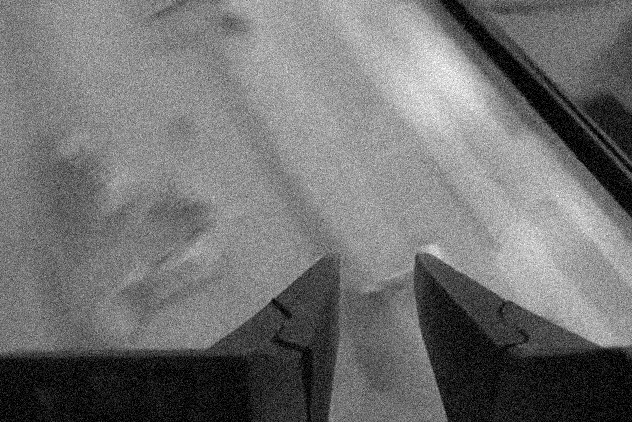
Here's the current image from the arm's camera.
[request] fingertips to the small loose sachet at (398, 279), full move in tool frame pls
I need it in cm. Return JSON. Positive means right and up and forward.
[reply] {"right_cm": 1.5, "up_cm": -5.4, "forward_cm": 8.7}
